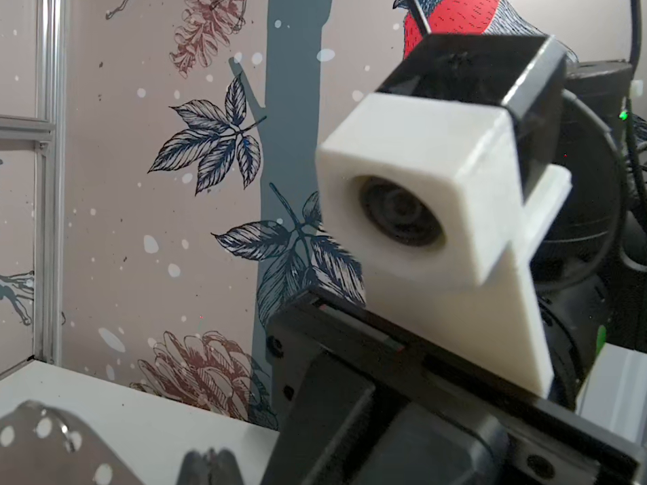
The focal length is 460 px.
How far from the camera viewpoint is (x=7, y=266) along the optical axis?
2.375ft

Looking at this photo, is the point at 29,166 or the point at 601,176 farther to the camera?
the point at 29,166

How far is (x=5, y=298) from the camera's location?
730mm

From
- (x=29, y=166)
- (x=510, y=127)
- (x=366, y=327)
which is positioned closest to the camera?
(x=510, y=127)

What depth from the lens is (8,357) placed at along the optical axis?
75.4 cm

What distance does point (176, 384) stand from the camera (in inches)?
32.35

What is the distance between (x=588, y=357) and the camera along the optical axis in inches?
8.02

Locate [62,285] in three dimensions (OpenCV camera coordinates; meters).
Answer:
(-0.517, 0.083, 0.823)

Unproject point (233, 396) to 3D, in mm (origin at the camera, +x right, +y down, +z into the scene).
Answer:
(-162, 252, 807)

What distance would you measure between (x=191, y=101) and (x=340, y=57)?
0.243 m

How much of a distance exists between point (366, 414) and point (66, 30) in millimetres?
863

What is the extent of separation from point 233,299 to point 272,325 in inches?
24.96

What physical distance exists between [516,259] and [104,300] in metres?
0.836

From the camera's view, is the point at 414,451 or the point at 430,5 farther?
the point at 430,5

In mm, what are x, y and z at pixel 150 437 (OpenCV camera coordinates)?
(-255, 269, 651)

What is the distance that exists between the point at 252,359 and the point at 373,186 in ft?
2.367

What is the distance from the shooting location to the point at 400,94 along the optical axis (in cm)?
11.0

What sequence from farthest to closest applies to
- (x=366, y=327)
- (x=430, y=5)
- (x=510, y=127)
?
1. (x=430, y=5)
2. (x=366, y=327)
3. (x=510, y=127)

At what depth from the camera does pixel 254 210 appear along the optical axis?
73.7 cm

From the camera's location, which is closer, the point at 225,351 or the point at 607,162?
the point at 607,162

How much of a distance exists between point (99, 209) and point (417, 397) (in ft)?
2.579

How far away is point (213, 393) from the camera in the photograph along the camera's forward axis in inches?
31.97

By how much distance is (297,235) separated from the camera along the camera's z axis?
736 mm
